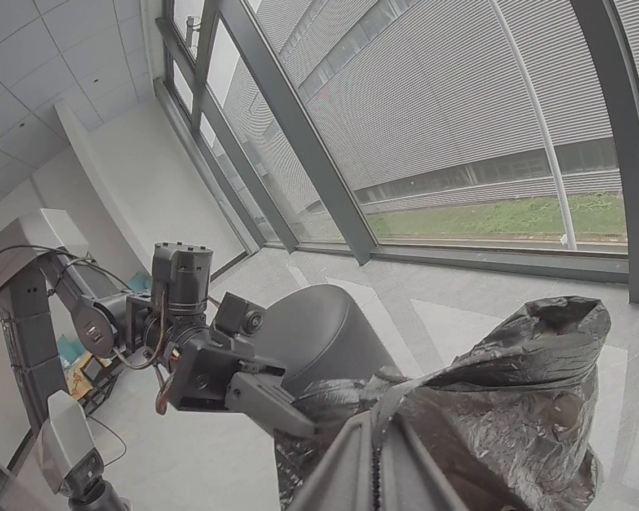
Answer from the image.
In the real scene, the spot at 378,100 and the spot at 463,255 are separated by 72.4 centimetres, point to point.
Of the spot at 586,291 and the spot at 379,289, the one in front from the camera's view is the spot at 586,291.
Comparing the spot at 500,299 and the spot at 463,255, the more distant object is the spot at 463,255.
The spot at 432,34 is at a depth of 69.2 centimetres.
